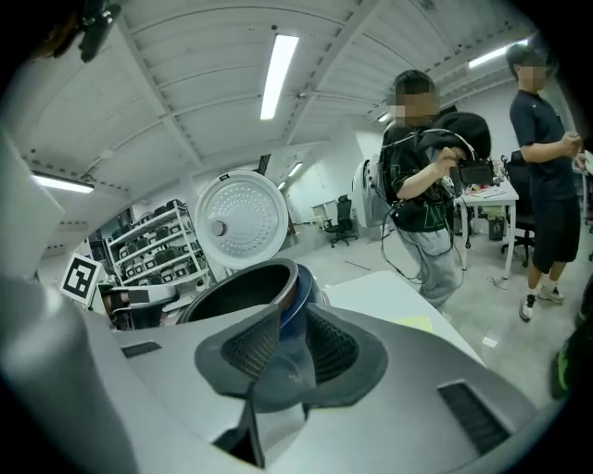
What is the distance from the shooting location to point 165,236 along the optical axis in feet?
6.976

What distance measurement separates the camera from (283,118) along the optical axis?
2.243 meters

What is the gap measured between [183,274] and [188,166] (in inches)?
88.97

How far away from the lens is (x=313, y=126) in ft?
8.790

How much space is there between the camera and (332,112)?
89.53 inches

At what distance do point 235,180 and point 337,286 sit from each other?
506mm

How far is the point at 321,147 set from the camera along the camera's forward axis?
3498 millimetres

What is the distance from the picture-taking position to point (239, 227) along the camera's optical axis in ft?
1.207

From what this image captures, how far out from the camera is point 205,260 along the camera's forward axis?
258.0cm

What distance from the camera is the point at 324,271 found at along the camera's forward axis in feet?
7.351

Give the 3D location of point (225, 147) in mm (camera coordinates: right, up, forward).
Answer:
(-1466, 1863, 2546)

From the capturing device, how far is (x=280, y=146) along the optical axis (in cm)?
297.9

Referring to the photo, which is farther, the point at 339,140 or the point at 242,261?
the point at 339,140

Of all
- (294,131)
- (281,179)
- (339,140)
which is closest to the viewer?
(294,131)

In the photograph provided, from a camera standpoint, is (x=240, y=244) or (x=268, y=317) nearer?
(x=268, y=317)

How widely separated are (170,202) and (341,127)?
395.2cm

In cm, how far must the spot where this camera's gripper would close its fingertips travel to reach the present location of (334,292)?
44.0

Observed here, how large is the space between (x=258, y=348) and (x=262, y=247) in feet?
1.012

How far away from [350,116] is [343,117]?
17.9 cm

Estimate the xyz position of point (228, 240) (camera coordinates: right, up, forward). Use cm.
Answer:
(-18.3, -1.6, 36.9)

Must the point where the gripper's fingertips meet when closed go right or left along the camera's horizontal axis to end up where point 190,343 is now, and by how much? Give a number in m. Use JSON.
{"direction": "left", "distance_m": 0.042}

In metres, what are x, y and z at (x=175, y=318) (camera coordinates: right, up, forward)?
(-2.140, -1.515, 1.847)

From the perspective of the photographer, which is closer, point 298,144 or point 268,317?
point 268,317

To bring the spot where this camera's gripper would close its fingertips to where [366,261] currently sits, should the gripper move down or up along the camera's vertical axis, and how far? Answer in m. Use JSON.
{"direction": "down", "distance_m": 0.370}

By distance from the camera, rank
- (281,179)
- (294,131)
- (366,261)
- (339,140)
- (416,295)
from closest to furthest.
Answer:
(416,295)
(366,261)
(294,131)
(339,140)
(281,179)

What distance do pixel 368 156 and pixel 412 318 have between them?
3343 mm

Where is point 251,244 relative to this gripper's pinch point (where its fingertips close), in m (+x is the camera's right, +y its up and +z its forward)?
(-0.109, 0.024, 0.265)
